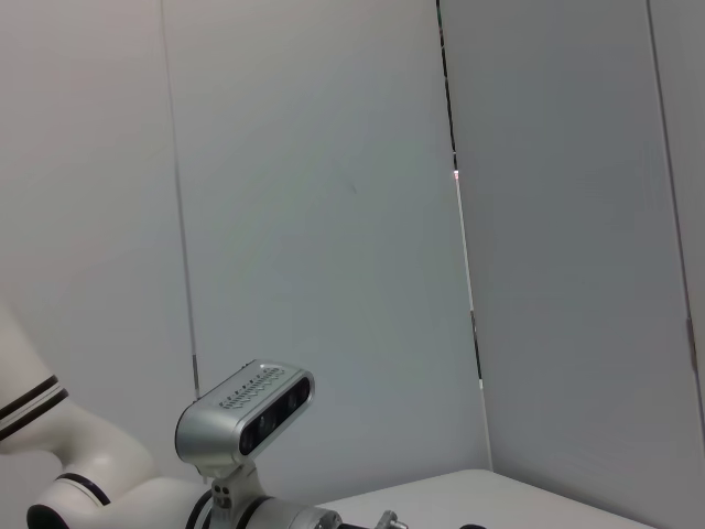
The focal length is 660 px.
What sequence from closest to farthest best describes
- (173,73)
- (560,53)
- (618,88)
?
(618,88) → (560,53) → (173,73)

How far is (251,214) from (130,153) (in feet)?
0.54

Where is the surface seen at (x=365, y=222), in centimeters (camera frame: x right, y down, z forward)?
(0.7, -6.2, 93.8)

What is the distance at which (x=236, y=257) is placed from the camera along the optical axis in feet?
2.84

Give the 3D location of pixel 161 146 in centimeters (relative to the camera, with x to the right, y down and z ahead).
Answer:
(-24.9, -15.1, 84.1)

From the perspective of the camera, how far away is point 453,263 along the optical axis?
0.98 metres

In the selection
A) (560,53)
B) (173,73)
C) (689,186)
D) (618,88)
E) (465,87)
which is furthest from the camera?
(465,87)

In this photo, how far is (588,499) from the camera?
0.78 m

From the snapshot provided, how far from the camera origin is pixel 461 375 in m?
0.97

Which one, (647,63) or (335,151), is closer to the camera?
(647,63)

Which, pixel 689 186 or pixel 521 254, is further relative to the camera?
pixel 521 254

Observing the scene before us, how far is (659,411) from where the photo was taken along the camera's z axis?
660mm

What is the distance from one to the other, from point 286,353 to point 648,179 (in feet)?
1.59

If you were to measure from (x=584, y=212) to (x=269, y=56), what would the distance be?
46.2 centimetres

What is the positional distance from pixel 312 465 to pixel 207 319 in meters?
0.24

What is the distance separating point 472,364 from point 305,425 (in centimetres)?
26.5

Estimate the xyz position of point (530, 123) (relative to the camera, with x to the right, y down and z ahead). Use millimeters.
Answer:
(207, -173, 815)

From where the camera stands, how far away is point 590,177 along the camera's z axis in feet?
2.37

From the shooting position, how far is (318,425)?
891mm

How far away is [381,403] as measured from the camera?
0.93m

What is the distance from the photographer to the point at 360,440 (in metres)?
0.91

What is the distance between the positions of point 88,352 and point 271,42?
464 mm

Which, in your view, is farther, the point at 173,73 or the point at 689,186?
the point at 173,73
